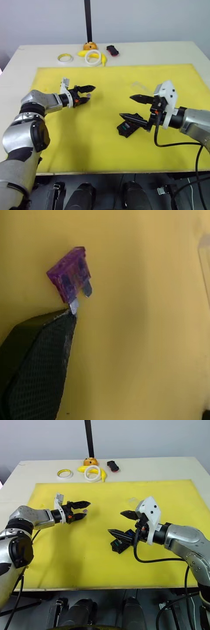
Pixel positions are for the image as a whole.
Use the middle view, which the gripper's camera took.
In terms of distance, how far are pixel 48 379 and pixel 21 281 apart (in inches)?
1.15

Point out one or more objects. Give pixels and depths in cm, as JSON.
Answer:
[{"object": "purple fuse", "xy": [70, 274], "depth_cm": 9.8}]

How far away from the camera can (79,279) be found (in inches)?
4.00

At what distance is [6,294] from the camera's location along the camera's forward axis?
8.1 cm

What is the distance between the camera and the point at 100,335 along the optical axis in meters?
0.116

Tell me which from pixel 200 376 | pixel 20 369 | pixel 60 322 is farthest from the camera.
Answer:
pixel 200 376

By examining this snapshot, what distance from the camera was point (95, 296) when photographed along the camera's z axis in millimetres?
114

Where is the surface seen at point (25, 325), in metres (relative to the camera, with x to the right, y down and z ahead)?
(-0.021, 0.003, 0.079)

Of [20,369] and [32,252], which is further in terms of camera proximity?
[32,252]

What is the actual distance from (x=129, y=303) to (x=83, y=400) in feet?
0.173

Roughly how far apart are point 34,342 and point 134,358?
0.247ft

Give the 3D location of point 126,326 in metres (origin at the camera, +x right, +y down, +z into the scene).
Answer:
(0.010, 0.005, 0.133)

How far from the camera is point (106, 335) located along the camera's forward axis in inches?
4.70

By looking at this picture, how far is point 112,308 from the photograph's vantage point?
0.409 ft

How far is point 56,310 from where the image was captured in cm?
9.4

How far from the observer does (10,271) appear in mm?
84

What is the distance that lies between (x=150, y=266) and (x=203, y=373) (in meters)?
0.152

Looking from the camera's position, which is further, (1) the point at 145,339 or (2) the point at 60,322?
(1) the point at 145,339
